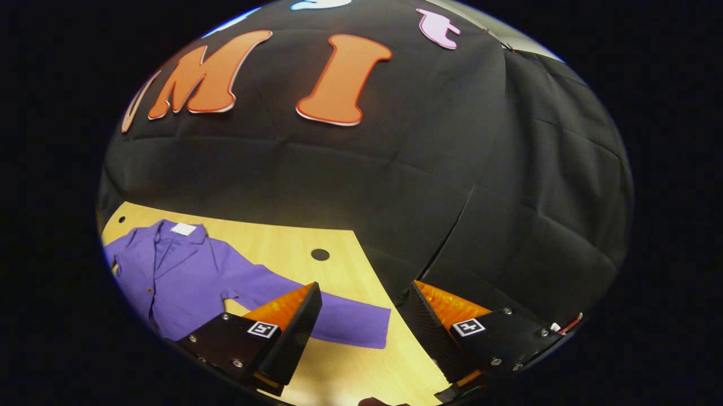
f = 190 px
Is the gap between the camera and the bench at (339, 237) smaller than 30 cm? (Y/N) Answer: N
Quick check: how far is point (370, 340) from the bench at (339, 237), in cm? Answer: 39.6 cm
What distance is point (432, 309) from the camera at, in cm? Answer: 9.0 cm
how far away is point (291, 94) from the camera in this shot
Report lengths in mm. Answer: 306 mm
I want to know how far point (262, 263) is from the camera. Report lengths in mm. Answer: 373 mm
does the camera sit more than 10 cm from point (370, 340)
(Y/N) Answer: Y
